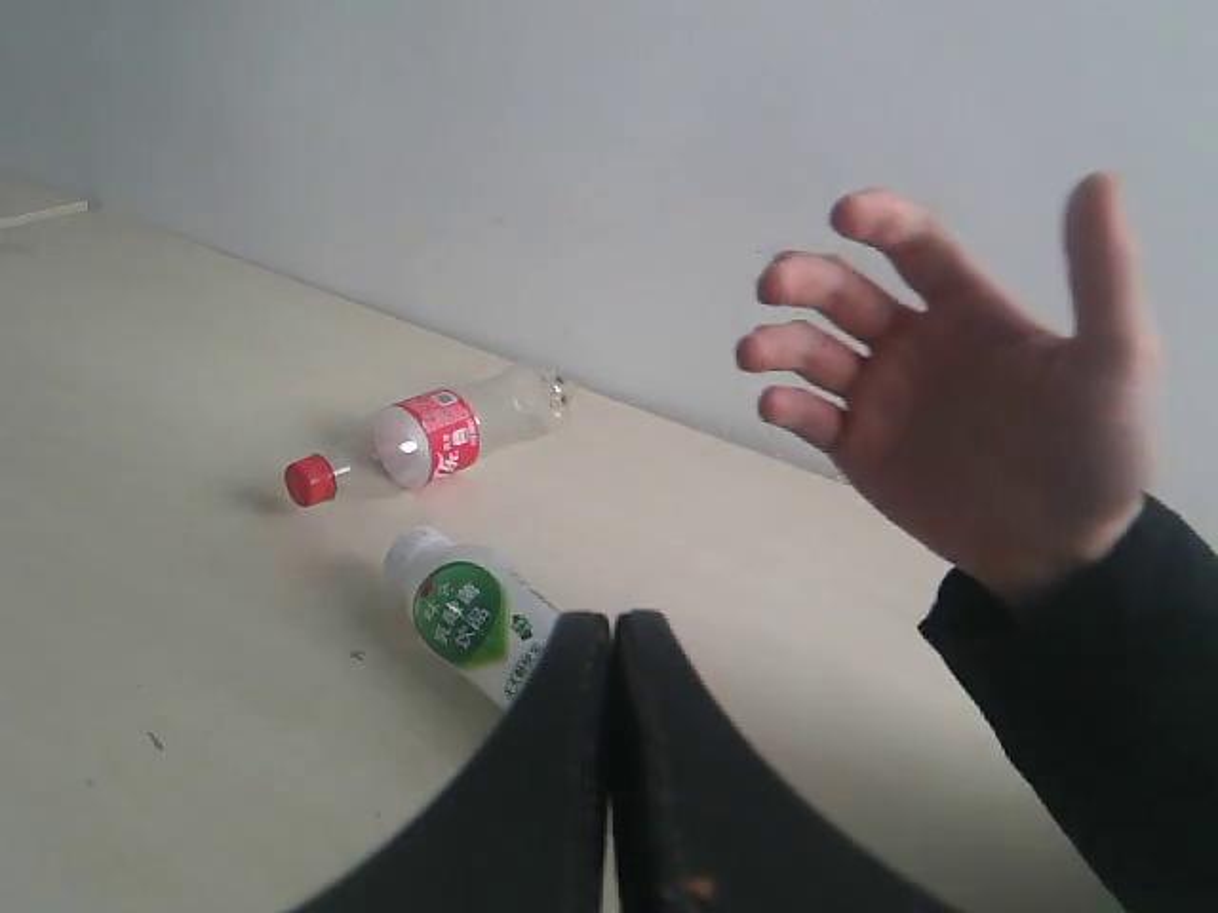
How wide must the gripper open to fit around the bottle at (438, 432), in centimetres? Reply in plain English.
Roughly 5.7 centimetres.
